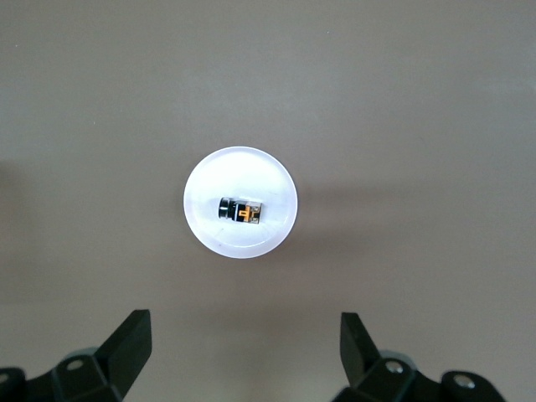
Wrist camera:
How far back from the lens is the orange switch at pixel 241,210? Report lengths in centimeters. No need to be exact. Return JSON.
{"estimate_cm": 51}
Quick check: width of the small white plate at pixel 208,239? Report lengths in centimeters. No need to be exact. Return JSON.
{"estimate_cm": 19}
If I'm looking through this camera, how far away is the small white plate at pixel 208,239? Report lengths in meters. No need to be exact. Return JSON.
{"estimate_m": 0.55}
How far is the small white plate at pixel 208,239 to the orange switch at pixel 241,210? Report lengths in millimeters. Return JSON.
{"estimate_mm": 86}
